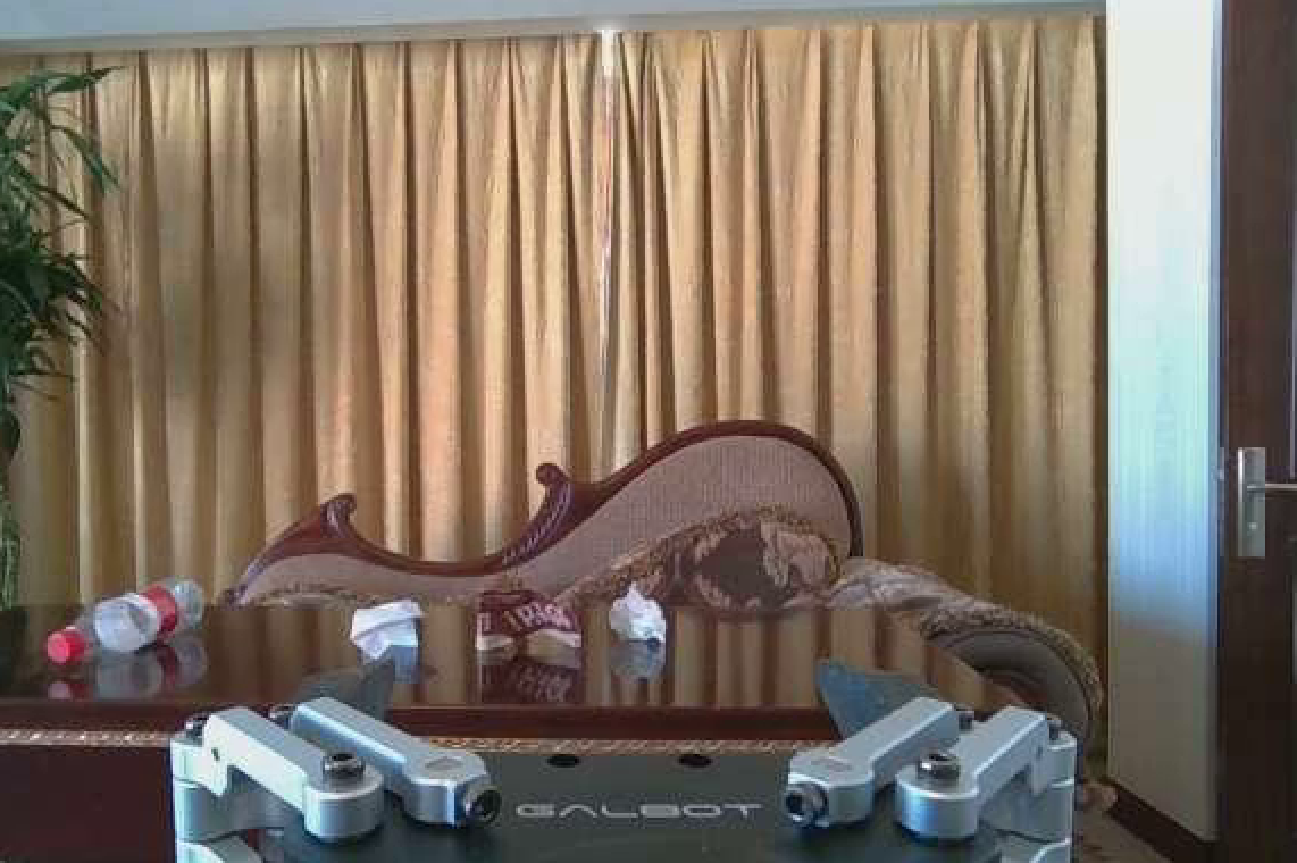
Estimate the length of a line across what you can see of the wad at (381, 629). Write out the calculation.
Physical size ≈ 7.4 cm
Edge pixels: (350, 636), (417, 623)
Size in pixels = √((417 − 350)² + (636 − 623)²) = 68 px
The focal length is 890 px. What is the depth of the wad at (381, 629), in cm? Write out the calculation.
Depth = focal length × physical size ÷ size in pixels = 890 × 7.4 ÷ 68 = 96.9 cm
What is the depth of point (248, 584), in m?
2.385
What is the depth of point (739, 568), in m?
2.058
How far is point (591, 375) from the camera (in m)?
2.891
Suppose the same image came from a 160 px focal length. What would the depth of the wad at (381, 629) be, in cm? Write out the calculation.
Depth = focal length × physical size ÷ size in pixels = 160 × 7.4 ÷ 68 = 17.4 cm
